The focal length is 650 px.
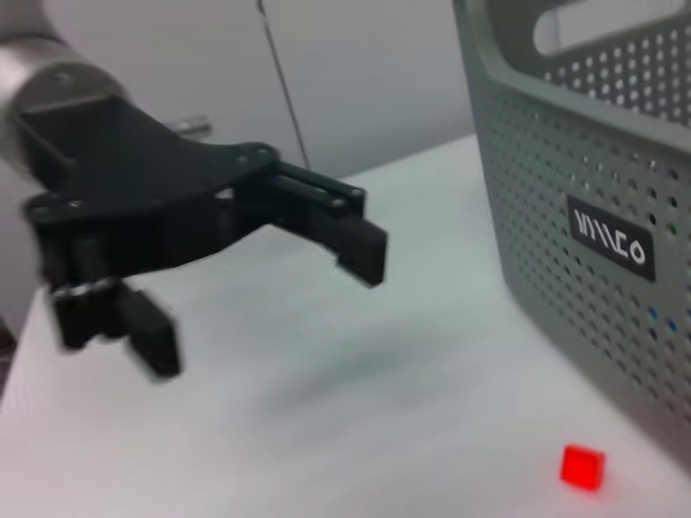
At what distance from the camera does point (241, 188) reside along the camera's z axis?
27.5cm

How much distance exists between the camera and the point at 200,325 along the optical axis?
498 mm

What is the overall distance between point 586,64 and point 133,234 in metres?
0.310

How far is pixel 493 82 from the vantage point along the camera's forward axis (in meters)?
0.305

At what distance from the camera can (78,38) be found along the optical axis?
63.2cm

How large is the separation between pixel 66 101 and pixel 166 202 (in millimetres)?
81

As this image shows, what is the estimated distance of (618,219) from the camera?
256 mm

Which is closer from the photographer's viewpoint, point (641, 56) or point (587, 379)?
point (587, 379)

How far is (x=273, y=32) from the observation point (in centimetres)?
65.9

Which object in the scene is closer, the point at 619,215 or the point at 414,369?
the point at 619,215

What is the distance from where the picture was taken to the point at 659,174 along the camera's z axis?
22.1 cm

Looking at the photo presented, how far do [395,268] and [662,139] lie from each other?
304 millimetres

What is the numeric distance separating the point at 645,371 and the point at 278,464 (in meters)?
0.188

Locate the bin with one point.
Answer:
[582,162]

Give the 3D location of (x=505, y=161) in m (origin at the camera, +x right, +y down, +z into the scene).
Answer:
(0.081, -0.054, 0.344)

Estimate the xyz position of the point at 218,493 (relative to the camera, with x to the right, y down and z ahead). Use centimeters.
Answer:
(-6.9, 12.0, 34.3)

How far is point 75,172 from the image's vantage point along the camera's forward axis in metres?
0.254

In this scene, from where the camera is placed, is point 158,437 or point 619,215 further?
point 158,437
